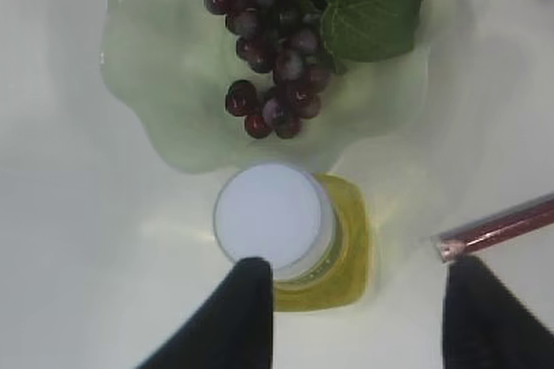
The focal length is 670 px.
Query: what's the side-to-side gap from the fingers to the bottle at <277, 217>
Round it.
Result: Left 1 inch
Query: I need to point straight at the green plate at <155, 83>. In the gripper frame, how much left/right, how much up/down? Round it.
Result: Left 5 inches, down 2 inches
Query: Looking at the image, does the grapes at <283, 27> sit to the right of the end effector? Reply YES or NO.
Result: NO
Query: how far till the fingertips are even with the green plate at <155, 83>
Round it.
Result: Roughly 12 inches
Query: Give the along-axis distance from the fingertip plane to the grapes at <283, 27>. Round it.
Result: Roughly 12 inches
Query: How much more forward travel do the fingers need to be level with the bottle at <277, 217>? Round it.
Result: Roughly 4 inches
